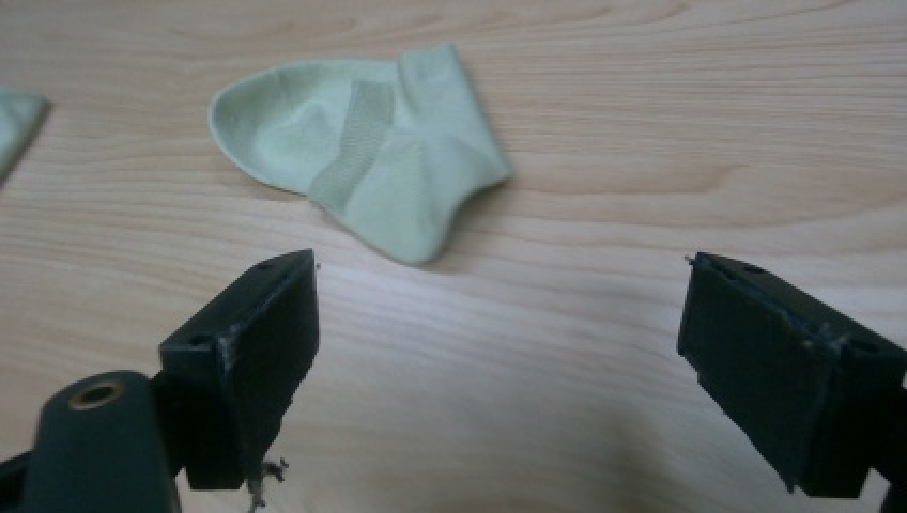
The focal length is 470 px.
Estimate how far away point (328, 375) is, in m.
0.145
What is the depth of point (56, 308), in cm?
18.3
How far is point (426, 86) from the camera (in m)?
0.211
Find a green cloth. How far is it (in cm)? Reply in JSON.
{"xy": [364, 133], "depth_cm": 20.5}
